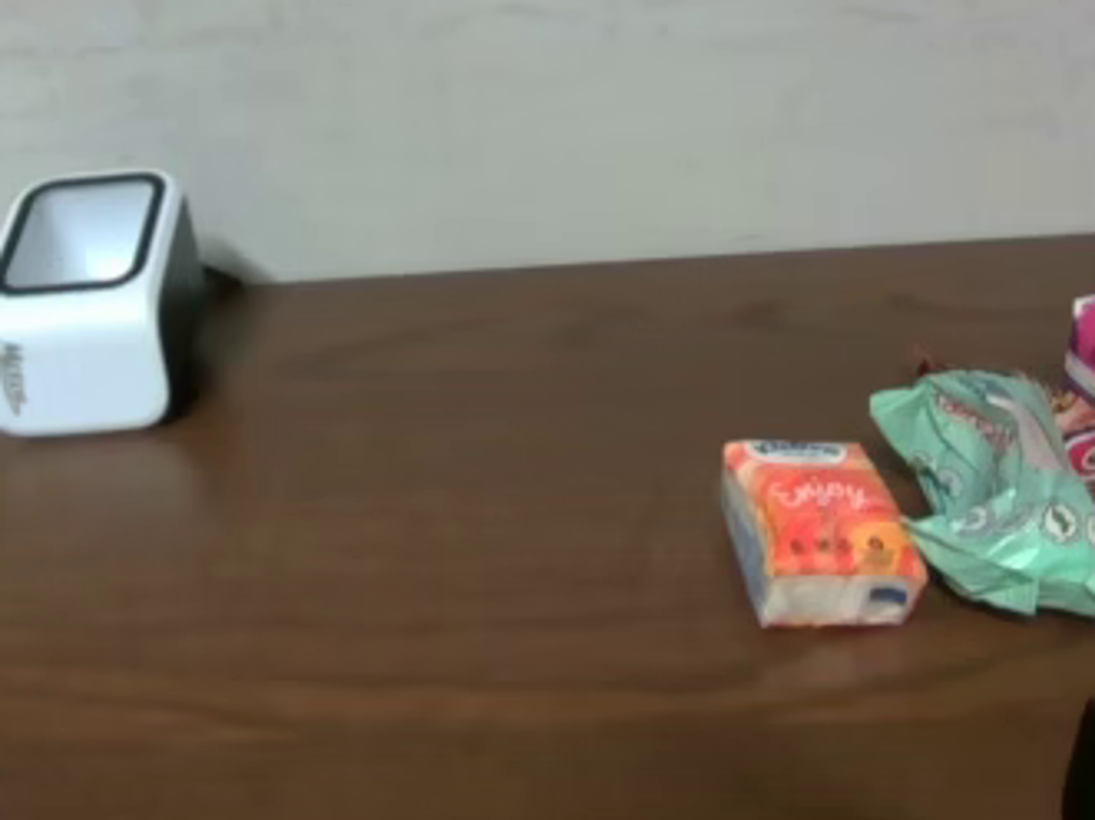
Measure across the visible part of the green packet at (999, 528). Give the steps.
Real span: about 5.5 cm
Opposite edges: (928, 564), (1082, 487)
Apparent span = sqrt((1082 - 928)^2 + (564 - 487)^2) = 172 px
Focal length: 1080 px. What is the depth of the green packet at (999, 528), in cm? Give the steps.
Distance = focal length * real span / apparent span = 1080 * 5.5 / 172 = 34.5 cm
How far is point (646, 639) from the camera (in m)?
0.353
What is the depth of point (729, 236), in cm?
60.5
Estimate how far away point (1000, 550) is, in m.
0.335
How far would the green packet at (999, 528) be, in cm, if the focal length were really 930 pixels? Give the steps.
Distance = focal length * real span / apparent span = 930 * 5.5 / 172 = 29.7 cm
